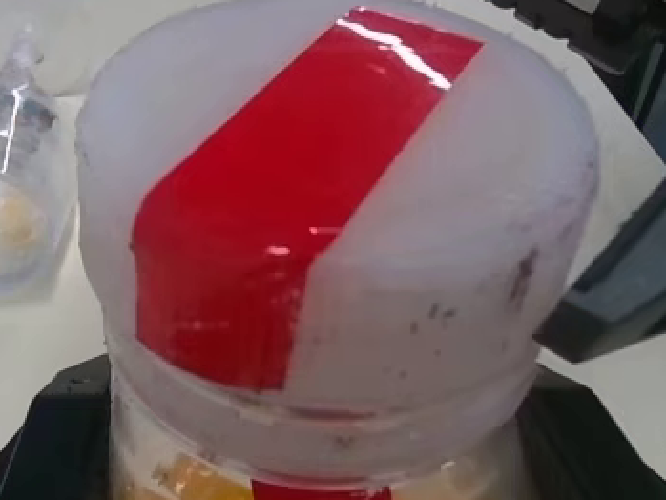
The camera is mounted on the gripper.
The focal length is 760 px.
From where this photo was taken, how far away is pixel 453,384?
Answer:
5.8cm
What distance is there between pixel 544,10 and pixel 50,189?
Answer:
22.6cm
Tell me whether pixel 544,10 is closer to the camera than pixel 470,73. Yes or no?
Answer:
no
Give the depth of pixel 50,189 relative to the camera.
Answer:
29.4cm
